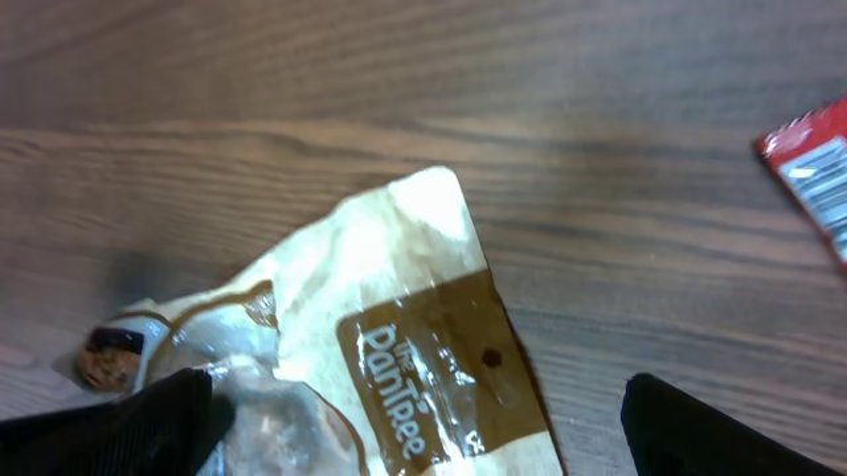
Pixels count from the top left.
### If the gripper were lined up over the barcode seen at [813, 173] but meant to reach the tan packet seen at [384, 329], which way should it shift in the image, right or left? Return JSON.
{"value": "left"}

### If you ran a tape measure from the lens to each object, which of the tan packet seen at [384, 329] or the red packet seen at [803, 150] would give the larger reading? Return JSON.
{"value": "the tan packet"}

### With col = int(2 * x / width), which index would the red packet seen at [803, 150] get, column 1 or column 0? Return JSON.
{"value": "column 1"}

### Treating the picture as a map oriented with south at the top, which is further south: the barcode seen at [813, 173] or the tan packet seen at [384, 329]? Return JSON.
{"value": "the barcode"}

### Which side of the barcode seen at [813, 173], left or right in the camera view, faces away from the tan packet seen at [384, 329]? Return JSON.
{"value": "right"}

### With only the camera's flash lighting them and equally reflective surfaces, which should I tell someone will look dimmer, the tan packet seen at [384, 329] or the red packet seen at [803, 150]? Return JSON.
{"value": "the tan packet"}

